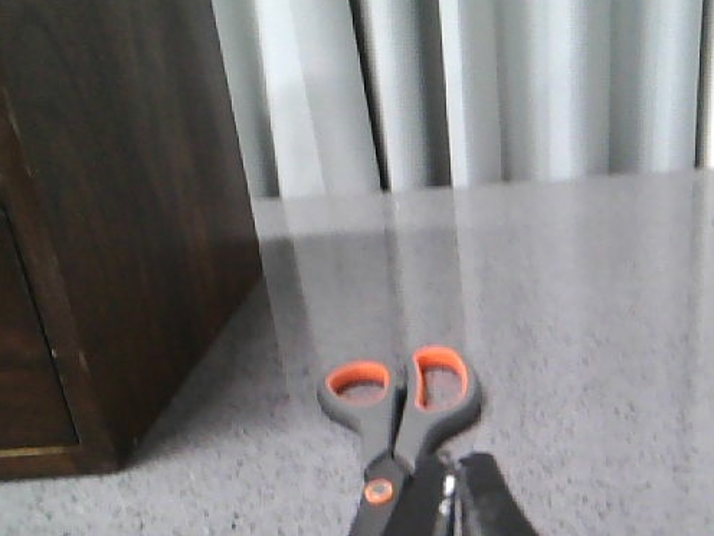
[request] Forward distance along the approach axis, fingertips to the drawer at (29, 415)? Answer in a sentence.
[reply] The remaining forward travel before the fingers are even with the drawer at (29, 415) is 6.4 inches.
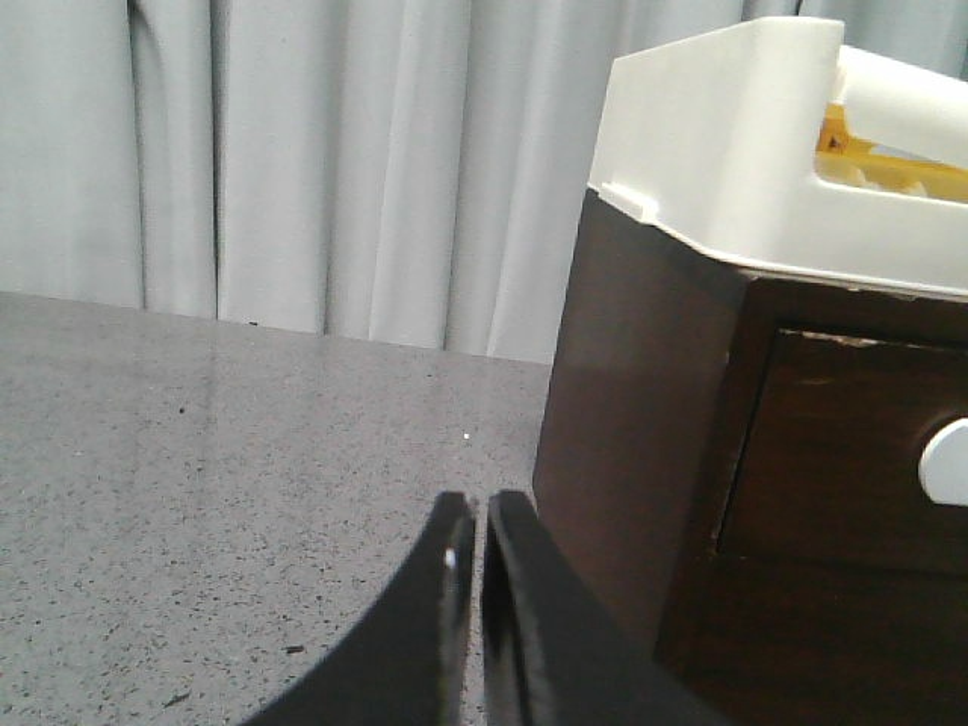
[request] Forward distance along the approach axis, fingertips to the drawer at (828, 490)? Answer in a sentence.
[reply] The remaining forward travel before the fingers are even with the drawer at (828, 490) is 4.2 inches.
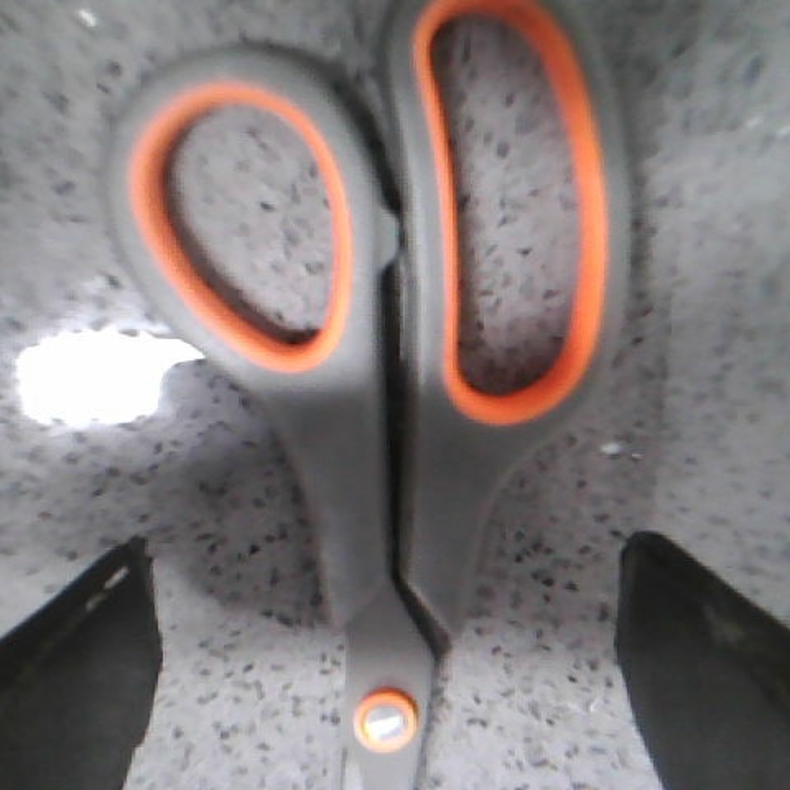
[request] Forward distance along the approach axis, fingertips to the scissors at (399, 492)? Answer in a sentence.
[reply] The remaining forward travel before the fingers are even with the scissors at (399, 492) is 0.8 inches.
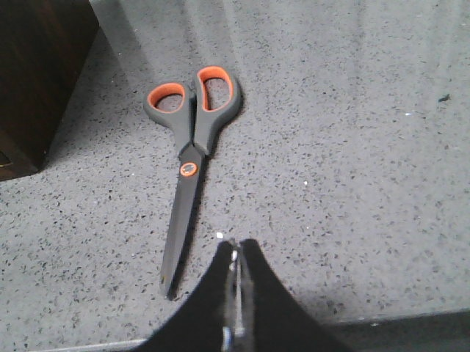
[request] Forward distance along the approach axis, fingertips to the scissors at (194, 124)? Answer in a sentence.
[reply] The remaining forward travel before the fingers are even with the scissors at (194, 124) is 6.5 inches.
